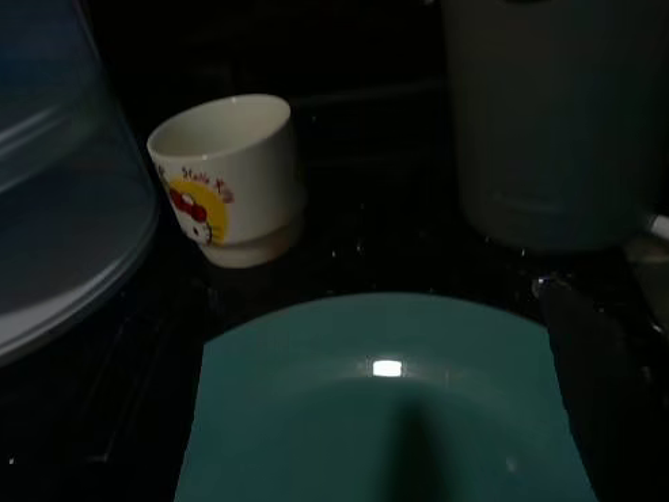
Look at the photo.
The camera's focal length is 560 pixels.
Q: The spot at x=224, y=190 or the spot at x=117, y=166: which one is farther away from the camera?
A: spot at x=117, y=166
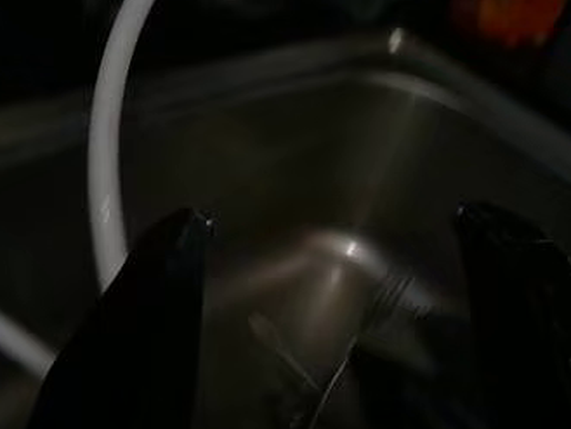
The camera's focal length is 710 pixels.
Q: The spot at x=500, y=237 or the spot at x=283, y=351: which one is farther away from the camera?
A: spot at x=283, y=351
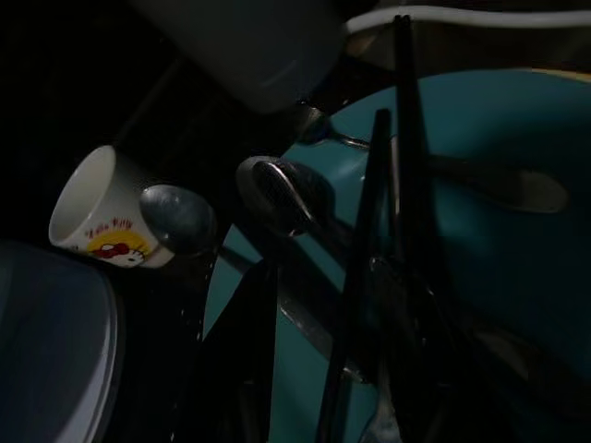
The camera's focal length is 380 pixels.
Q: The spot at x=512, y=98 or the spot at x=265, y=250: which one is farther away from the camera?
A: spot at x=265, y=250
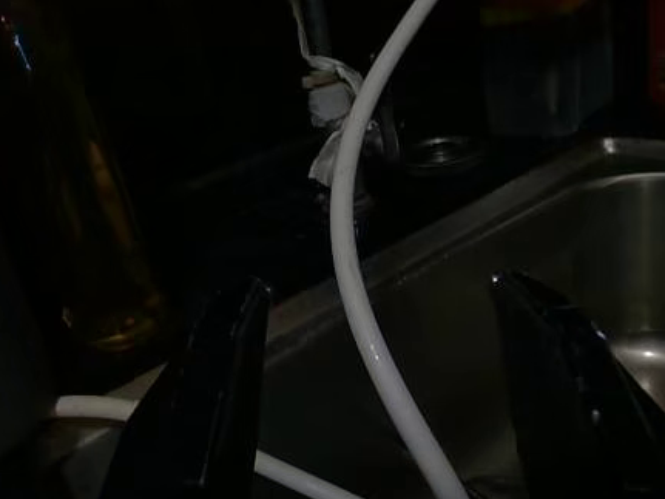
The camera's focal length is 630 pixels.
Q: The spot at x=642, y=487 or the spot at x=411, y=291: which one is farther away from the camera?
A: spot at x=411, y=291
